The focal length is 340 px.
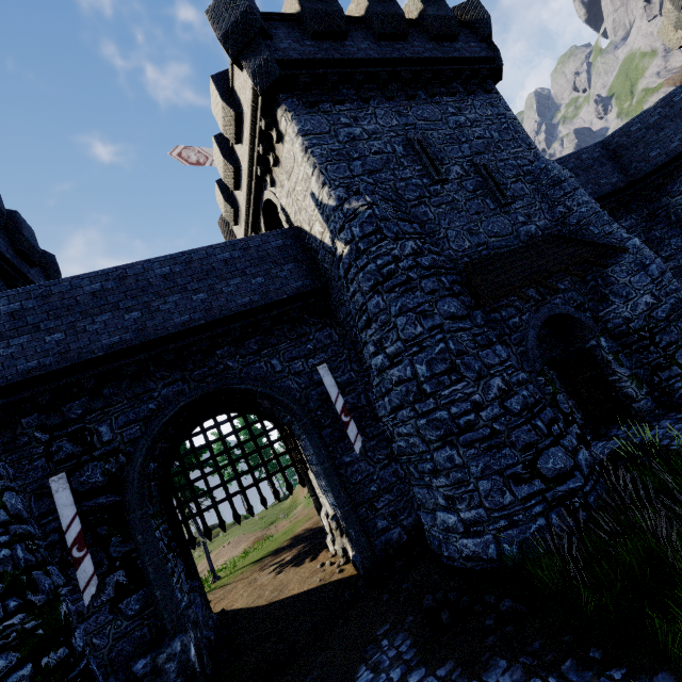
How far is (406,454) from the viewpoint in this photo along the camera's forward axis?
9.26m

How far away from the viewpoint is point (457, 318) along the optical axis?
8531 mm

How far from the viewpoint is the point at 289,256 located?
39.0 ft

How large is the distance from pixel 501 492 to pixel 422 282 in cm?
513

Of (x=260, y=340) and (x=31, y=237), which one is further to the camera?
(x=31, y=237)

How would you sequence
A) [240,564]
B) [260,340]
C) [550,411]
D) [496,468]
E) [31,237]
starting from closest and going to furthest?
[496,468], [550,411], [260,340], [31,237], [240,564]

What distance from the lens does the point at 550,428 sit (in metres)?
8.02

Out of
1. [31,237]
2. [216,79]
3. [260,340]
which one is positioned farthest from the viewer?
[31,237]

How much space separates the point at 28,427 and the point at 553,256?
50.7 feet

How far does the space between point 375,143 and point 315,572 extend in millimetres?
14750

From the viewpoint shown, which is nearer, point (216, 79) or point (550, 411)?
point (550, 411)

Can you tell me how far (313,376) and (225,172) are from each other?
1017 centimetres

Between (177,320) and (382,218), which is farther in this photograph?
(177,320)

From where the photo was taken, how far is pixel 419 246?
9.31 meters

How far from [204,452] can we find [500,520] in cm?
1666

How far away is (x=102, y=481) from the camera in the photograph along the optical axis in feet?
28.6

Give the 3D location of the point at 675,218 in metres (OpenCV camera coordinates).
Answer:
(15.44, -5.64, 15.76)

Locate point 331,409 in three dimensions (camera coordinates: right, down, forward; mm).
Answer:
(-294, 2228, 11055)

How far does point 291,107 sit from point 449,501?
11.9 metres

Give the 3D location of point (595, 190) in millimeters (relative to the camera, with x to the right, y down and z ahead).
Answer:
(11820, -7013, 15859)

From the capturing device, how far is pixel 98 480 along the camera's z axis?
870cm

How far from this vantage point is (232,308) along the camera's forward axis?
10688 millimetres

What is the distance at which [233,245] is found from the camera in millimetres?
11406
